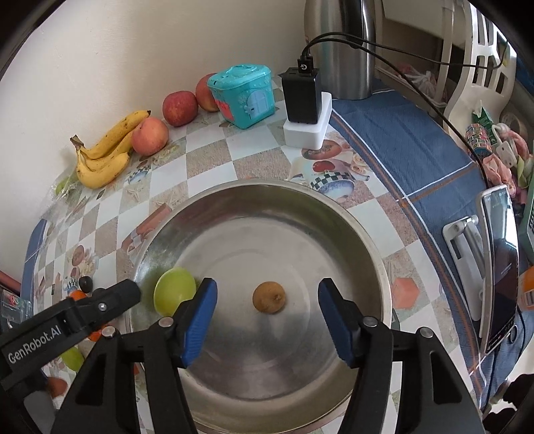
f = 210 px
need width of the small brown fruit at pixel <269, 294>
0.026 metres
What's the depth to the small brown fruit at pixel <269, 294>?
0.154 metres
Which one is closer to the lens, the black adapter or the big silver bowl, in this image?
The big silver bowl
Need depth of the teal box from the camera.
0.229 metres
